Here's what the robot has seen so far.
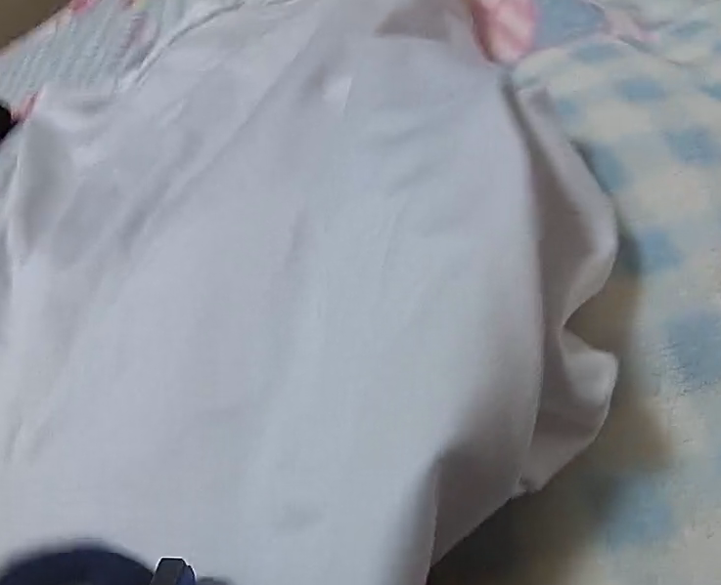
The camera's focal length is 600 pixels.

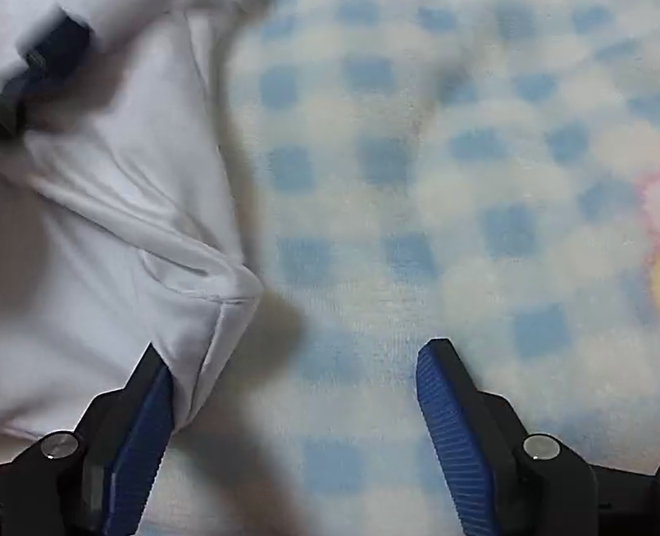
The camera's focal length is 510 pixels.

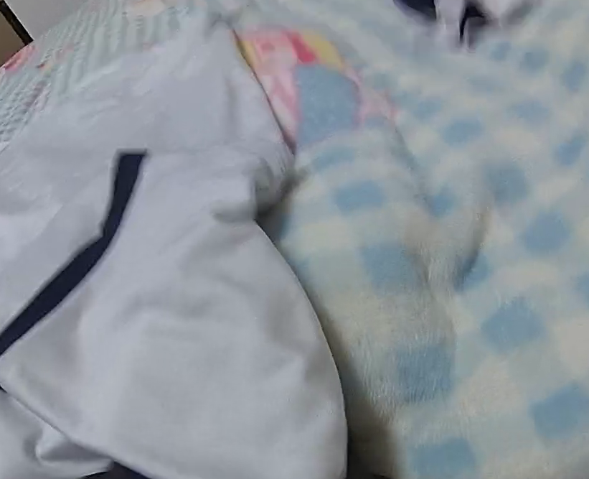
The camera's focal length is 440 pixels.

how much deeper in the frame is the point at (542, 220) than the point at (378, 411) 27 mm
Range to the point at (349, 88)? 203 mm
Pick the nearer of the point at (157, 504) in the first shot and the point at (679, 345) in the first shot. the point at (679, 345) in the first shot
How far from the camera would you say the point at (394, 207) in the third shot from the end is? 127 mm
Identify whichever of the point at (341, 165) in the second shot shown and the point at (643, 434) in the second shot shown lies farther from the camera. the point at (341, 165) in the second shot shown
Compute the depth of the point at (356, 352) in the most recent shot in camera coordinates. 103 mm
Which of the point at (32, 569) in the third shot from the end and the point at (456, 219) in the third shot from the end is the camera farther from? the point at (32, 569) in the third shot from the end
